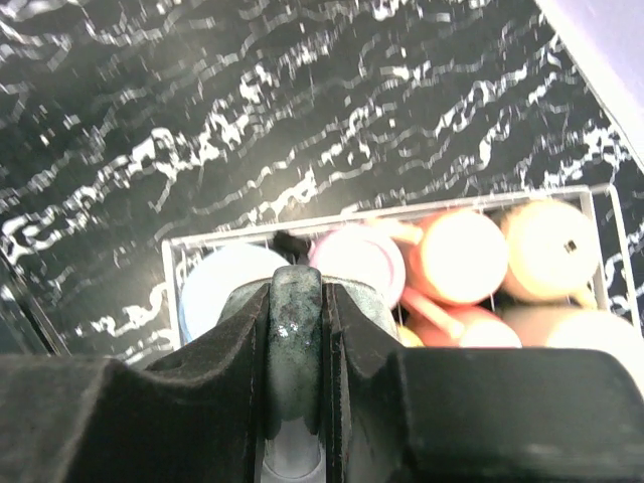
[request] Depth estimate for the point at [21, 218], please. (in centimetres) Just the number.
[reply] 42.0
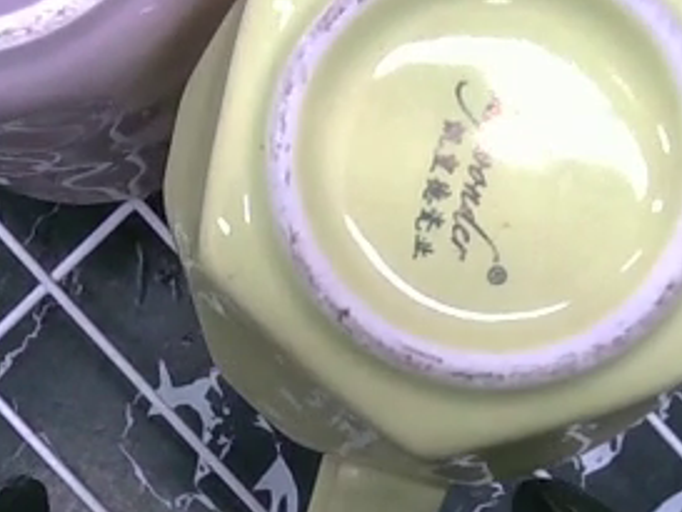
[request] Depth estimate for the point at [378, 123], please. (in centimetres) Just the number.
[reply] 10.5
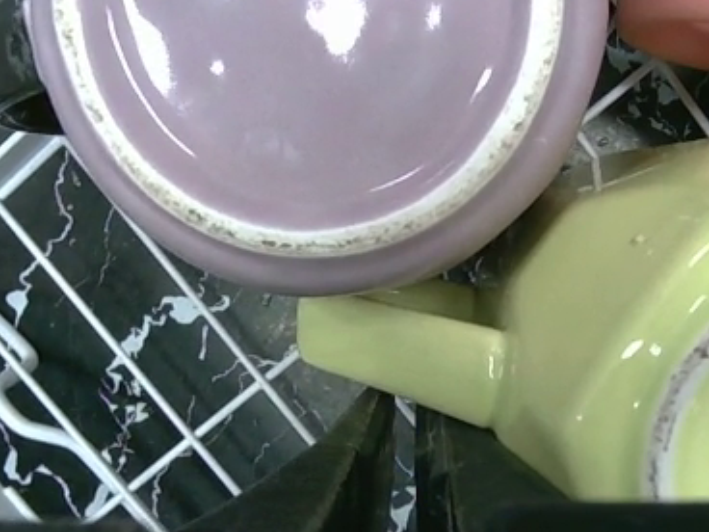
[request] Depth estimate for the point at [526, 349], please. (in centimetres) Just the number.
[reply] 10.8
